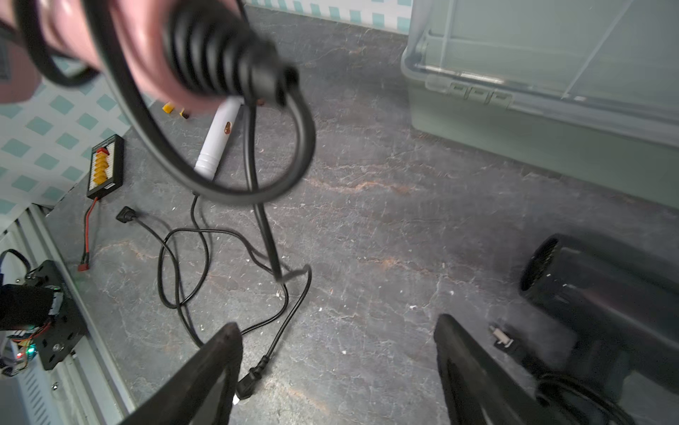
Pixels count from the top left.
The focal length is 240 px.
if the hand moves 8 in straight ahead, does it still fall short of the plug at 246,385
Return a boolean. False
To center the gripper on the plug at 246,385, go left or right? Left.
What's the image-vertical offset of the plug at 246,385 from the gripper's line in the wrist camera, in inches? Down 8.8 in.
